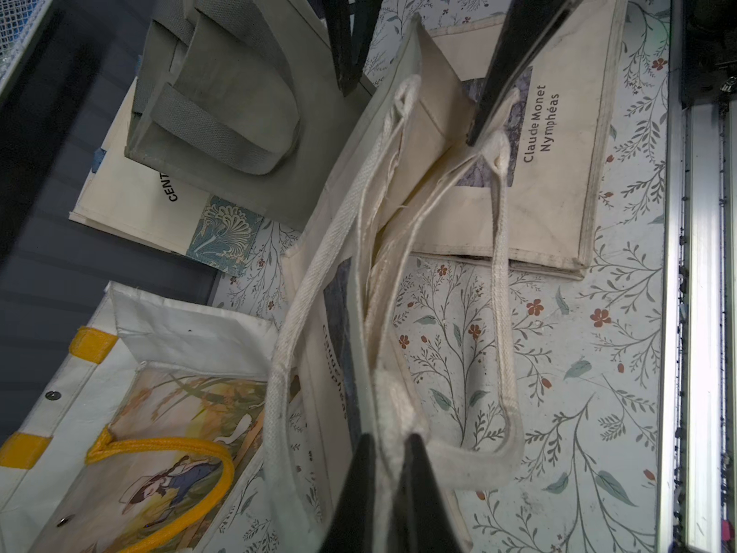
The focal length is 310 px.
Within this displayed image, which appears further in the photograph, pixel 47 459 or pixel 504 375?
pixel 47 459

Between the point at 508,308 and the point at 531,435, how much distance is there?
12.9 centimetres

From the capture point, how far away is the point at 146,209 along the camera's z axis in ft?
1.712

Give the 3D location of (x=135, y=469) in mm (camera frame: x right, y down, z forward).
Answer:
(-233, 182, 328)

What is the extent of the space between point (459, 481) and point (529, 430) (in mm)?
279

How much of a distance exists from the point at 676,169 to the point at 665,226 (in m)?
0.065

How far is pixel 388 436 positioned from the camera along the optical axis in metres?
0.089

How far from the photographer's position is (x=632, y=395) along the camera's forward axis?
285 millimetres

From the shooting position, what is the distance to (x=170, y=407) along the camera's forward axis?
325 millimetres

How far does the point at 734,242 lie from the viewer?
0.276 m

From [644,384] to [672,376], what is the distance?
0.079ft

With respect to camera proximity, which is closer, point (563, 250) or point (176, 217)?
point (563, 250)

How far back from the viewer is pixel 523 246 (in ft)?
1.228

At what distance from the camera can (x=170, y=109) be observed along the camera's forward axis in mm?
341

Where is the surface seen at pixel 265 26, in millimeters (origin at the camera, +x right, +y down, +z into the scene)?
(-111, -256, 345)

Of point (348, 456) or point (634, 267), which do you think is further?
point (634, 267)

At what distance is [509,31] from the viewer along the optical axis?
0.120m
